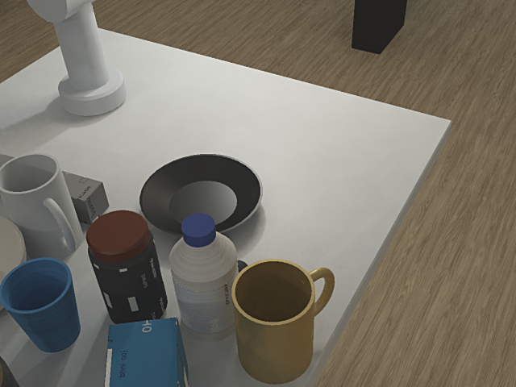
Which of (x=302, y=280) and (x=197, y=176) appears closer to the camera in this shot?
(x=302, y=280)

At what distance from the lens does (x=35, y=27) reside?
8.275 feet

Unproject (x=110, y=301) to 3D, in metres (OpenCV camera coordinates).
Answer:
(-0.143, 0.105, 0.581)

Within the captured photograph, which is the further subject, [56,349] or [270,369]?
[56,349]

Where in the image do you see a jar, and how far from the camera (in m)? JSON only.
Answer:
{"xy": [126, 267], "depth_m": 0.543}

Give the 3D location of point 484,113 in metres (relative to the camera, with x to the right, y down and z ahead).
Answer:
(0.736, -0.260, 1.937)

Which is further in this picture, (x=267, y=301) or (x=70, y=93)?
(x=70, y=93)

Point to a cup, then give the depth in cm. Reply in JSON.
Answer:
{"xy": [38, 293], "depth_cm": 60.2}

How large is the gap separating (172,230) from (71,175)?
0.15 m

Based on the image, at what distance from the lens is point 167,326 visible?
51.7 cm

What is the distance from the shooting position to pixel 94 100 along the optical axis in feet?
2.88

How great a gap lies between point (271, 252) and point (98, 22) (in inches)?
83.78

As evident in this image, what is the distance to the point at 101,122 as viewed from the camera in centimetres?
88.6

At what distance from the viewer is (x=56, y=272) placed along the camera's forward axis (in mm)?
589

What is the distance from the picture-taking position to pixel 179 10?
2.59 m

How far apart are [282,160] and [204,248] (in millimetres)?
299

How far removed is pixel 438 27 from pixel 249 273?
2.10 m

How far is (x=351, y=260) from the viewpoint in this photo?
26.35 inches

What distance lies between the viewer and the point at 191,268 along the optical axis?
0.53 metres
